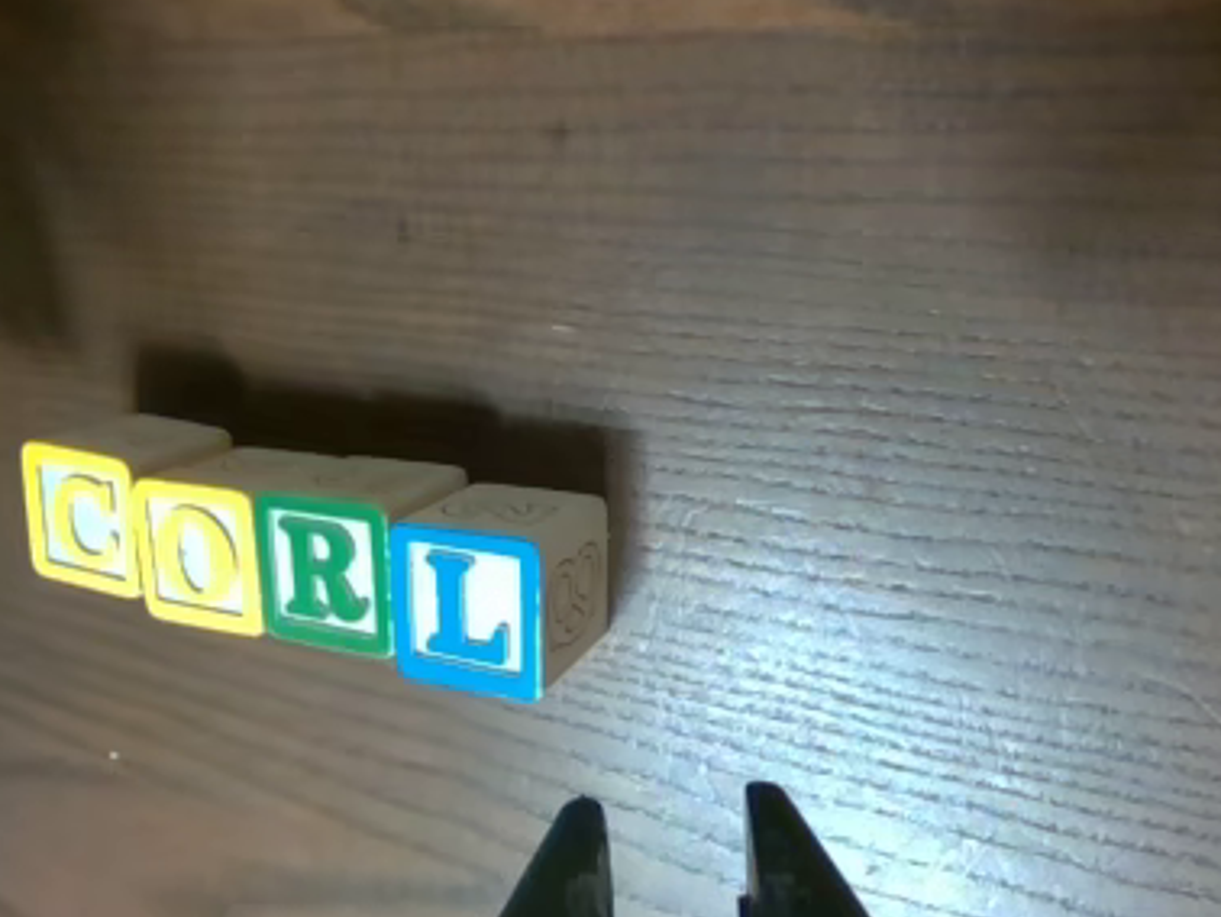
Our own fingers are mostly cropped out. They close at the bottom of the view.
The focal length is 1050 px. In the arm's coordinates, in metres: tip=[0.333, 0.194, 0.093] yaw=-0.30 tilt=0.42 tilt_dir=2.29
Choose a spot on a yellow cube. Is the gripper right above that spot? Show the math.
Yellow cube: at (85, 466)
Where the gripper would land: (852, 578)
Error right in the image ≈ -0.149 m
Error up in the image ≈ 0.015 m
Image right, in the arm's axes = (cos(yaw), sin(yaw)) = (cos(-0.30), sin(-0.30)) = (0.955, -0.296)
Image up, in the arm's axes = (-sin(yaw), cos(yaw)) = (0.296, 0.955)
Move = error right · image right + error up · image up = -0.149 · (0.955, -0.296) + 0.015 · (0.296, 0.955) = (-0.138, 0.058) m
New position = tip + move = (0.333, 0.194) + (-0.138, 0.058) = (0.195, 0.252) m
Length of the move = √((-0.138)² + 0.058²) = 0.150 m
Lined up (within 0.02 m)? 0.150 ≥ 0.02, so no
